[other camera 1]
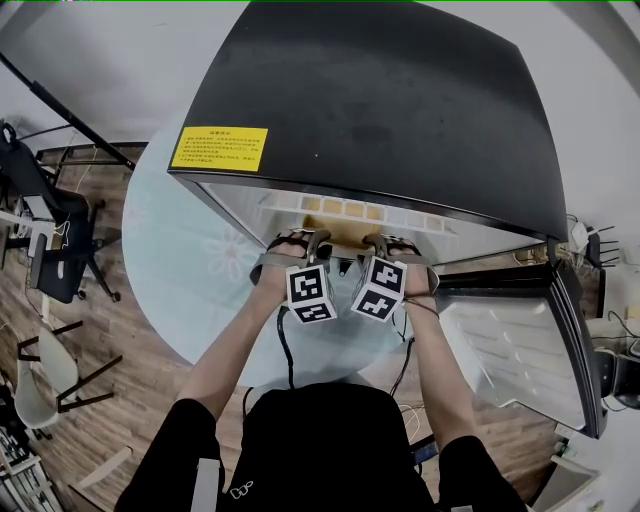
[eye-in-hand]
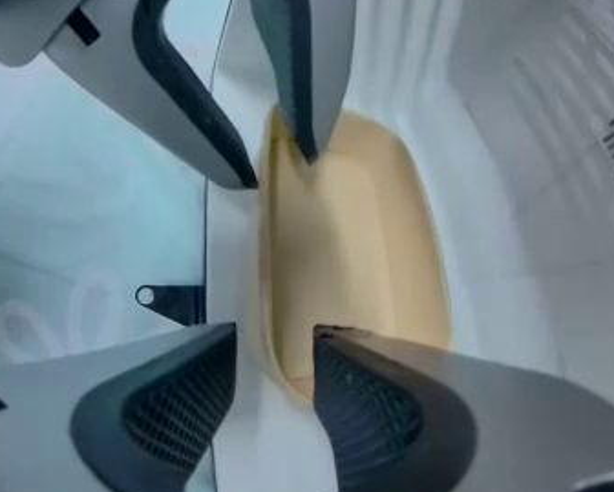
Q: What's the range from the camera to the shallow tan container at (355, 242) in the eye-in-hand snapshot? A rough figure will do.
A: Its depth is about 19 cm.
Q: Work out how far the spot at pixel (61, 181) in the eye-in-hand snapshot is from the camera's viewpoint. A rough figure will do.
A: 17 cm or so.
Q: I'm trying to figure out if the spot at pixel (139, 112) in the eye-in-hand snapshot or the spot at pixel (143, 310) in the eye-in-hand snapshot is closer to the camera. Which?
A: That would be the spot at pixel (139, 112) in the eye-in-hand snapshot.
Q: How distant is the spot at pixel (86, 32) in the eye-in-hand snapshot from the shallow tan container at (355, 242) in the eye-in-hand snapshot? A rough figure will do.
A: I get 19 cm.
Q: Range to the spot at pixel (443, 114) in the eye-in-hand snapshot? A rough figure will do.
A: The spot at pixel (443, 114) in the eye-in-hand snapshot sits about 24 cm away.
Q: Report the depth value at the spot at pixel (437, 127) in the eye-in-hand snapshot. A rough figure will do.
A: Roughly 24 cm from the viewpoint.
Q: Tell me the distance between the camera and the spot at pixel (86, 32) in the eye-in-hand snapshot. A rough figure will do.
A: It's roughly 6 cm from the lens.
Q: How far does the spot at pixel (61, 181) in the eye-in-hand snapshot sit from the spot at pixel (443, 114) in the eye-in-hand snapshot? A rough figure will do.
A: Estimated: 35 cm.
